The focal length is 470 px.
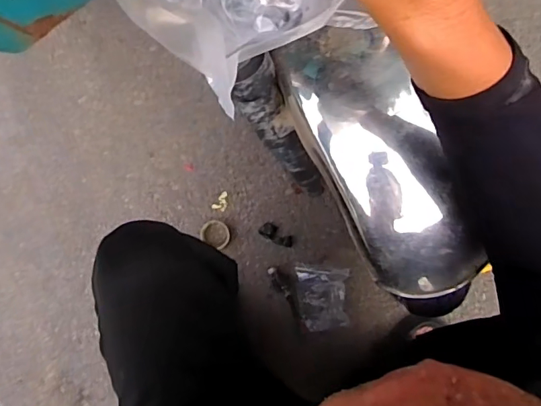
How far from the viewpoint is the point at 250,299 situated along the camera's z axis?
0.851m

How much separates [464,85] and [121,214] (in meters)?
0.771

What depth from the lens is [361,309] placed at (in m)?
0.842

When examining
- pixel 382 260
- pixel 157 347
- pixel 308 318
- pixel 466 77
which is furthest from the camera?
pixel 308 318

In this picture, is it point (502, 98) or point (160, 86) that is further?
point (160, 86)

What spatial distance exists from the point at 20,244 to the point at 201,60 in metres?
0.786

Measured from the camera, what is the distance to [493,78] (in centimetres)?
21.7

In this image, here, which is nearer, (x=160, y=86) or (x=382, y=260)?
(x=382, y=260)

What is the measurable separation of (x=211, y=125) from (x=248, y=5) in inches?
26.26

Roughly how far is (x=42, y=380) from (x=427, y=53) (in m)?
0.933

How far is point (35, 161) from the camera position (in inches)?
35.68

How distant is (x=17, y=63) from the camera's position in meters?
0.905

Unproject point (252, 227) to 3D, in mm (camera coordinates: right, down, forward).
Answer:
(-33, 45, 863)

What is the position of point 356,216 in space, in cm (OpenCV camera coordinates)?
(7.4, 1.1, 39.7)

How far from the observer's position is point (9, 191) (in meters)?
0.908

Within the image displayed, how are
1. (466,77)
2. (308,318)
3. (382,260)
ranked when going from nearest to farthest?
(466,77) → (382,260) → (308,318)

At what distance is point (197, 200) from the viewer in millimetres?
873

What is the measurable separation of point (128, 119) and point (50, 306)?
384 mm

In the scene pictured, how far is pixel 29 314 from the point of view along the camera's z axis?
2.947 ft

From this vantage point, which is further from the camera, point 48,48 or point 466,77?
point 48,48

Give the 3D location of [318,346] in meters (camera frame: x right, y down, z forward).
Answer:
(0.087, 0.258, 0.837)

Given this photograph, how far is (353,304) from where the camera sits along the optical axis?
842 millimetres

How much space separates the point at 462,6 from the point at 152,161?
76.0 cm
